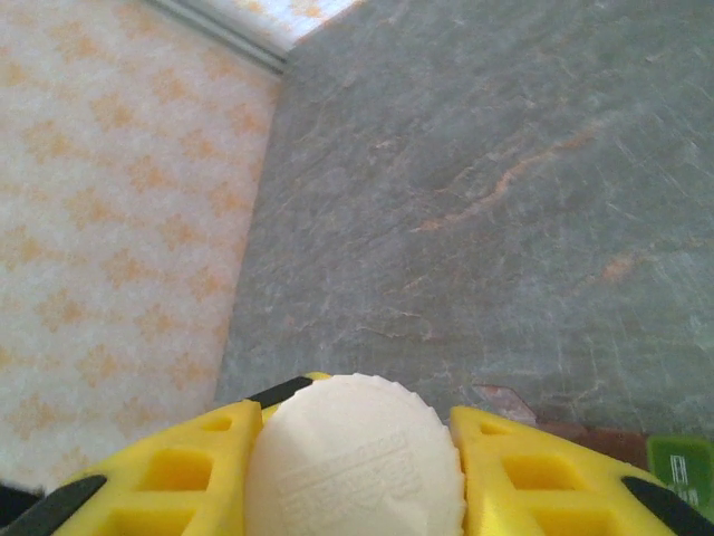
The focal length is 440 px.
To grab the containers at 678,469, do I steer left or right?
right
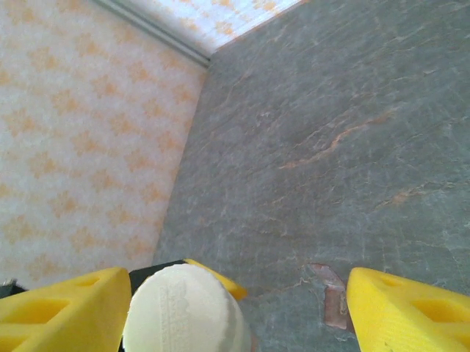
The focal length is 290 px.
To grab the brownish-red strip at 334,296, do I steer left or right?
right
